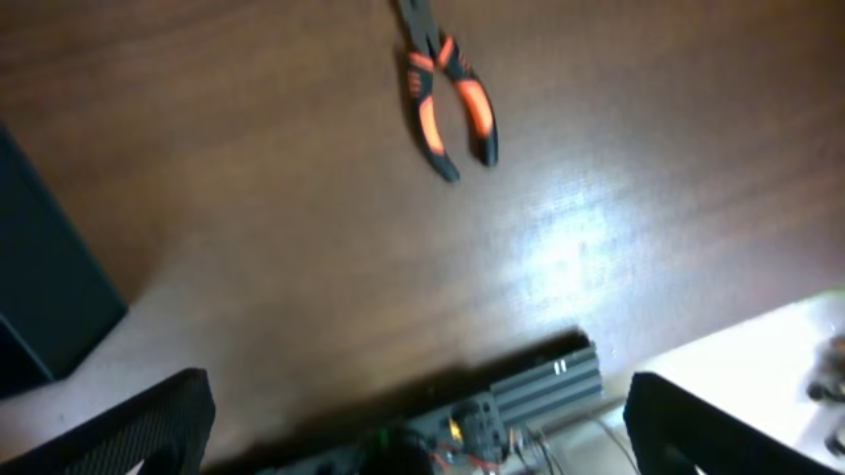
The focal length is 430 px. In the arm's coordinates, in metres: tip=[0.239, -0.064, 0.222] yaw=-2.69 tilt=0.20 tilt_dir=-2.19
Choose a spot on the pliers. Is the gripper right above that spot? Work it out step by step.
Pliers: pixel (436, 52)
Spot straight below the gripper: (364, 180)
Gap right in the image ≈ 0.049 m
Gap up in the image ≈ 0.086 m
Image right, in the arm's axes = (cos(yaw), sin(yaw)) = (cos(-2.69), sin(-2.69)) = (-0.900, -0.436)
Image up, in the arm's axes = (-sin(yaw), cos(yaw)) = (0.436, -0.900)
Move = gap right × image right + gap up × image up = 0.049 × (-0.900, -0.436) + 0.086 × (0.436, -0.900) = (-0.007, -0.099) m
Goal = tip + move = (0.239, -0.064) + (-0.007, -0.099) = (0.232, -0.163) m
Distance to move = √((-0.007)² + (-0.099)²) = 0.099 m
Lined up (within 0.02 m)? 0.099 ≥ 0.02, so no
